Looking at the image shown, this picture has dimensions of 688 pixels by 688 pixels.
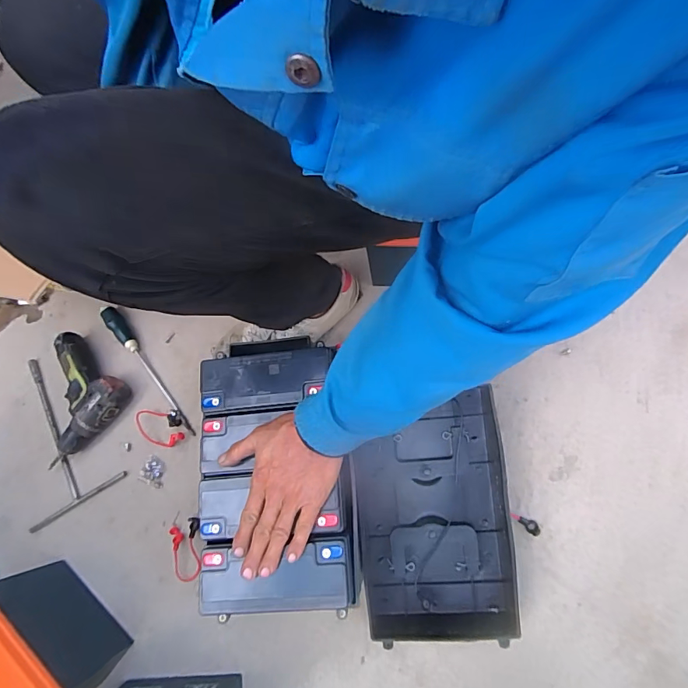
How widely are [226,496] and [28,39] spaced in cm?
60.0

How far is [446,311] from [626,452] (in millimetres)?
505

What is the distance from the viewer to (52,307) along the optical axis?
0.83m

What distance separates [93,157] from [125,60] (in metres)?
0.21

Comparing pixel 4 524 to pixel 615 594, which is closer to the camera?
pixel 615 594

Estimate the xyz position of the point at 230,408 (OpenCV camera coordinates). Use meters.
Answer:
(-0.146, 0.084, 0.558)

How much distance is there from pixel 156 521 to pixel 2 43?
68.3cm

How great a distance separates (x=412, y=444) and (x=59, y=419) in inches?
24.48

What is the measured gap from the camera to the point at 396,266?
0.70 metres

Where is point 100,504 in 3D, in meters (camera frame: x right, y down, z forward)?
(-0.401, 0.265, 0.716)

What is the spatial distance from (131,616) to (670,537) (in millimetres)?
812

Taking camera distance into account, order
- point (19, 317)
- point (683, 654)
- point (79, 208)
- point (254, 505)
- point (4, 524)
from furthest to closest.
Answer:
point (19, 317) → point (4, 524) → point (683, 654) → point (254, 505) → point (79, 208)

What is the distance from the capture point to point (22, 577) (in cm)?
66.3

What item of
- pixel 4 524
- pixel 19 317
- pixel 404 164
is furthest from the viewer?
pixel 19 317

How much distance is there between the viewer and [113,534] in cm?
70.3

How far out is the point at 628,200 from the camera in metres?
0.19

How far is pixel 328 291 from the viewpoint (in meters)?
0.66

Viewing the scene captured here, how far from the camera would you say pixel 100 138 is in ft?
0.94

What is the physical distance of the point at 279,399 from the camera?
0.55 m

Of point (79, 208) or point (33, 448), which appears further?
point (33, 448)

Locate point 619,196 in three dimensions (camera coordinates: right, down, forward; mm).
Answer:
(119, -64, 187)

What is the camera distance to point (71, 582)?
0.69 meters

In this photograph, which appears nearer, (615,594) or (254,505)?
(254,505)
